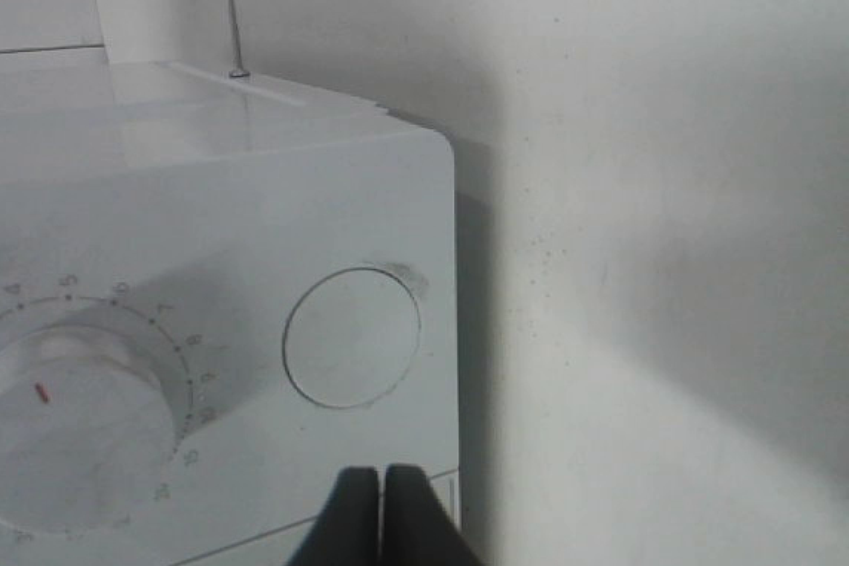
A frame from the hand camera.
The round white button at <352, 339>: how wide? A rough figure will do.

4 cm

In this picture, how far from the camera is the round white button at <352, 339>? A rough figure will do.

18 cm

